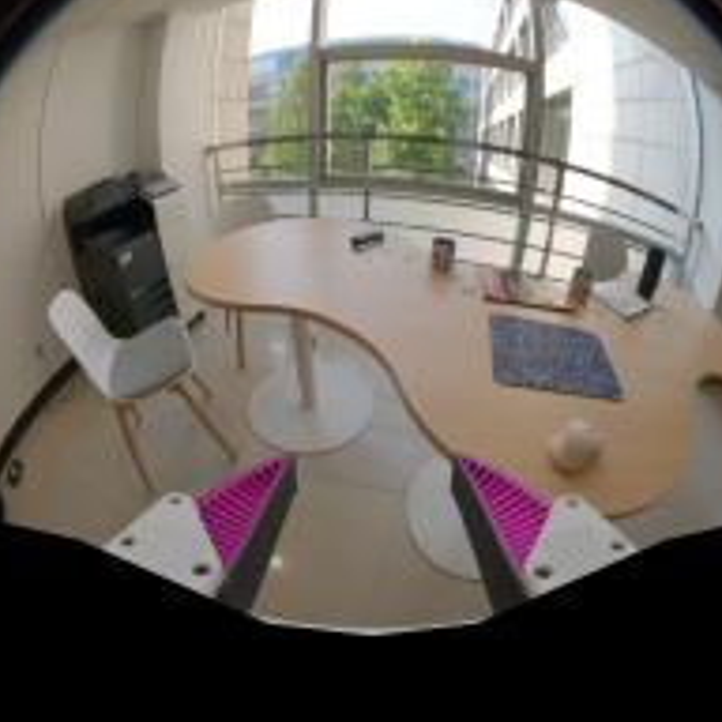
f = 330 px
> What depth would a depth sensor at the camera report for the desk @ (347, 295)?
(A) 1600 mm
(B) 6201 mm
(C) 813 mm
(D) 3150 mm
C
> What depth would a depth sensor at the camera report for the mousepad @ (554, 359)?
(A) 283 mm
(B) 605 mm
B
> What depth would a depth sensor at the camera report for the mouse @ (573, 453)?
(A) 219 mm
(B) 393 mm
B
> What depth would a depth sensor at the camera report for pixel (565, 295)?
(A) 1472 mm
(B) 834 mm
B
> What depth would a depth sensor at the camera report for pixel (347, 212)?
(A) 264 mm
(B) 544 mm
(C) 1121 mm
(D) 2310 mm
D
